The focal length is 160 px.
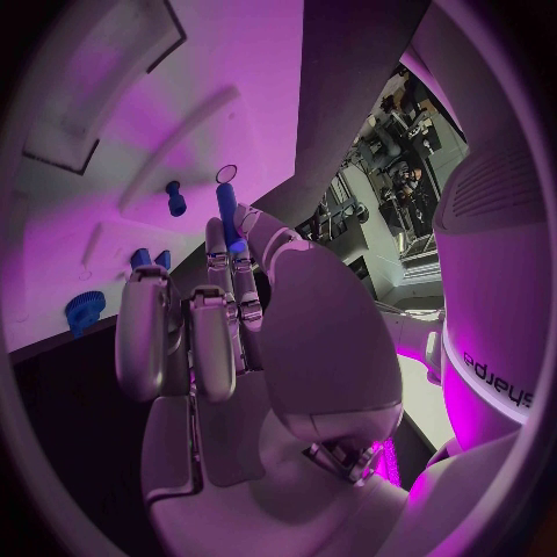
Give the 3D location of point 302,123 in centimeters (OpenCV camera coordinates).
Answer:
(3.0, -13.1, 13.3)

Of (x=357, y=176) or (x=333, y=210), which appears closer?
(x=333, y=210)

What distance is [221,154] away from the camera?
0.11m

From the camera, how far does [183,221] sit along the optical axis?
0.15m

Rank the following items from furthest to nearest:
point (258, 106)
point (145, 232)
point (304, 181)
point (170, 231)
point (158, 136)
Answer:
point (304, 181) > point (170, 231) > point (145, 232) > point (258, 106) > point (158, 136)

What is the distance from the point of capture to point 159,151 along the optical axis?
7.1 centimetres

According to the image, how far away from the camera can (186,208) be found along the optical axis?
0.10 m

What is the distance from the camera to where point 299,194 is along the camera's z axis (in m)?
0.33

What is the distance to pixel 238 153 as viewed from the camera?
0.12 meters

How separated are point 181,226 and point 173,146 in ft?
0.31

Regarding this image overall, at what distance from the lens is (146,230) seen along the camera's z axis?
117mm

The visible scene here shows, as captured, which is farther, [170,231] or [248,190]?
[248,190]

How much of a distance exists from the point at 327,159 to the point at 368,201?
10.144 feet

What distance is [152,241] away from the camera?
0.14 m

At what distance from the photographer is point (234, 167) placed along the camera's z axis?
131 mm

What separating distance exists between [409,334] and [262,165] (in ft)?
1.52

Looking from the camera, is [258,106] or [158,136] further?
[258,106]

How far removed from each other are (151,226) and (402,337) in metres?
0.53

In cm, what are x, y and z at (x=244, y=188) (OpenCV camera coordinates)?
(-3.6, -8.7, 17.7)

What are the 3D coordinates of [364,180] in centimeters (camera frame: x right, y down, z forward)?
(176.7, -152.2, 251.4)

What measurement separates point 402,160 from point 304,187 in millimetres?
2714

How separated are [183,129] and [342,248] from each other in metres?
1.54

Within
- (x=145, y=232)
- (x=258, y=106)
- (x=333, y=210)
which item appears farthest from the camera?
(x=333, y=210)
